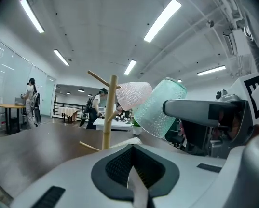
further back: the post seen at (109, 114) or the green cup seen at (159, 108):
The post
camera depth of the point at (77, 148):
33 cm
the point at (127, 93)/the point at (166, 76) closer to camera:
The point at (127, 93)
measured distance the point at (125, 53) to the post seen at (109, 114):
380 cm
